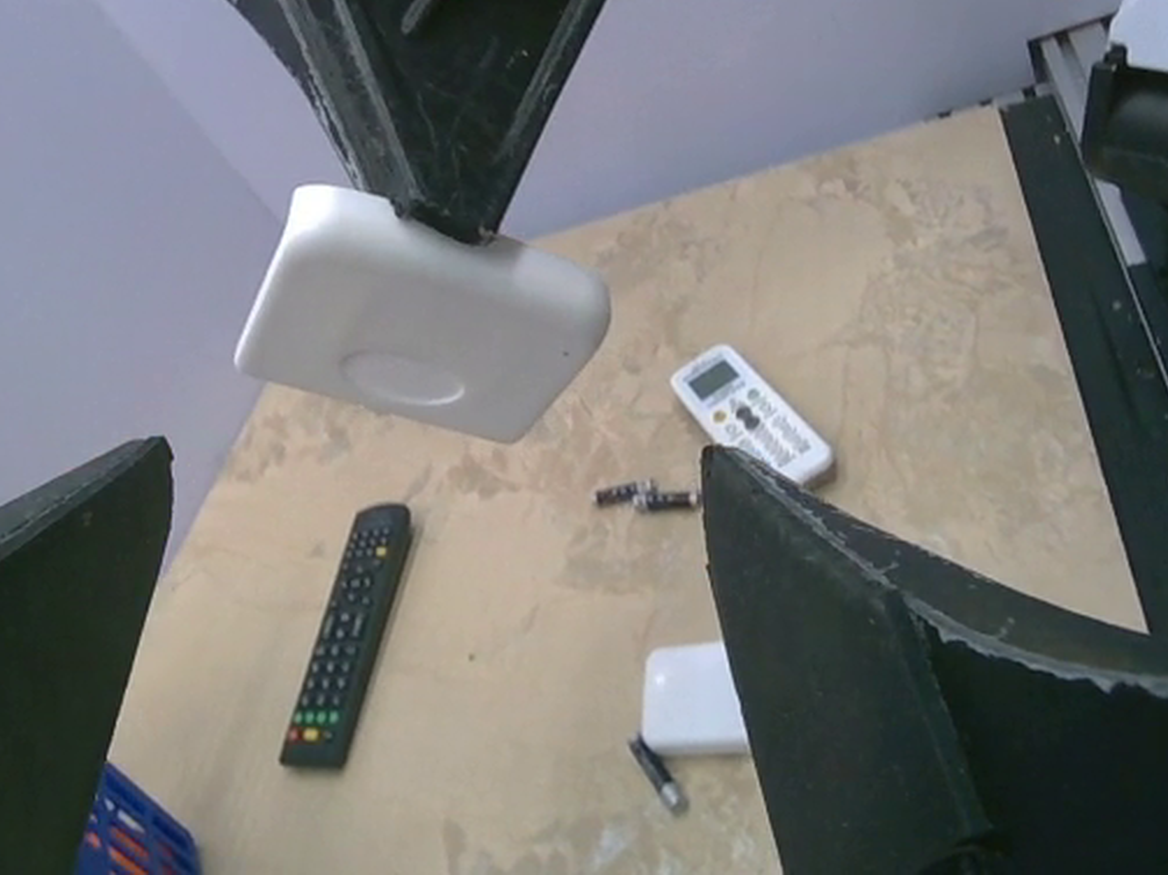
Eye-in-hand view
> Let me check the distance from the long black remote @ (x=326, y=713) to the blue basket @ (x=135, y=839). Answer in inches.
4.8 inches
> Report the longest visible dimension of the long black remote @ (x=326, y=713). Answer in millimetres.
182 millimetres
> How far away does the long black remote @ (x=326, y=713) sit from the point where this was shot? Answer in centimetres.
56.3 centimetres
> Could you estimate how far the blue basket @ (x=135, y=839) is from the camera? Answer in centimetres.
49.9 centimetres
